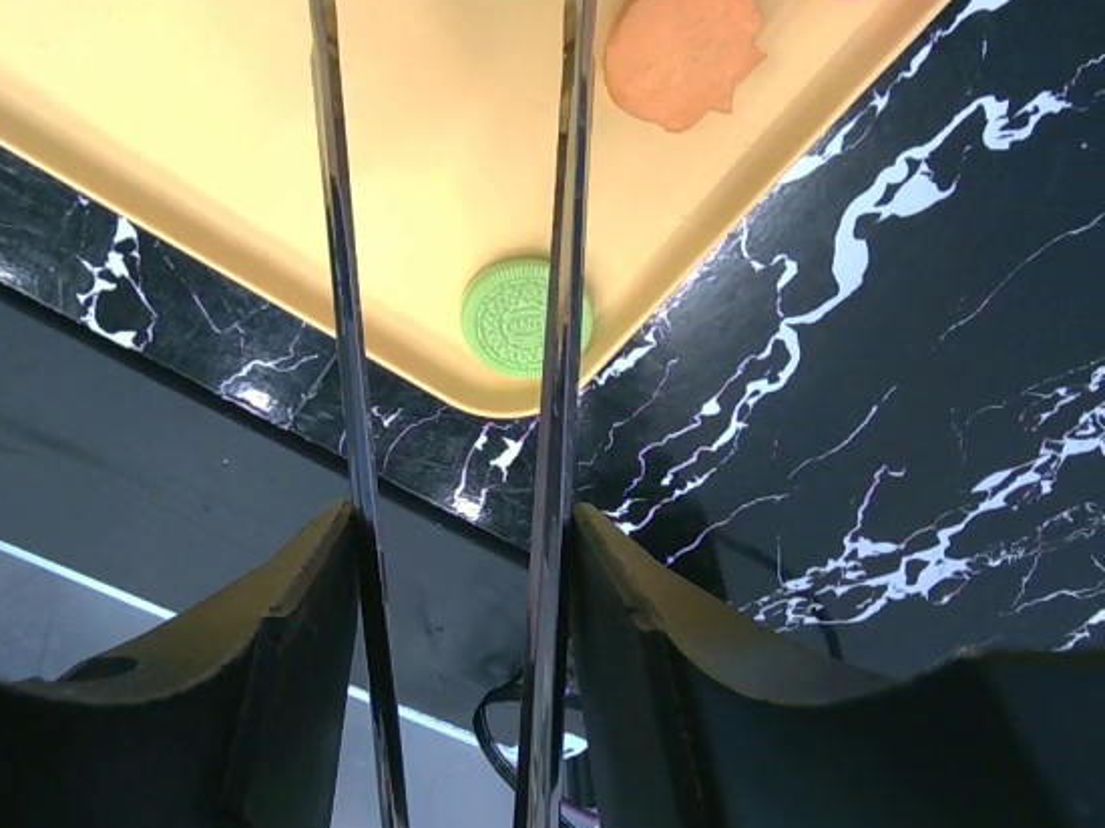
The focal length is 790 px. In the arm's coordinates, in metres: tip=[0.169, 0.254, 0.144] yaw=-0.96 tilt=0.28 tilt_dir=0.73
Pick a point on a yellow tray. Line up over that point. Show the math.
Yellow tray: pixel (125, 55)
Going straight down, the gripper lands at: (479, 250)
Error right in the picture ≈ -0.103 m
Error up in the picture ≈ 0.062 m
Picture right, in the arm's axes = (cos(yaw), sin(yaw)) = (cos(-0.96), sin(-0.96)) = (0.574, -0.819)
Picture up, in the arm's axes = (-sin(yaw), cos(yaw)) = (0.819, 0.574)
Move = error right * picture right + error up * picture up = -0.103 * (0.574, -0.819) + 0.062 * (0.819, 0.574) = (-0.008, 0.120) m
Target = tip + move = (0.169, 0.254) + (-0.008, 0.120) = (0.161, 0.374) m
Length of the move = sqrt((-0.008)^2 + 0.120^2) = 0.120 m
Lined up already (within 0.02 m)? 0.120 >= 0.02, so no
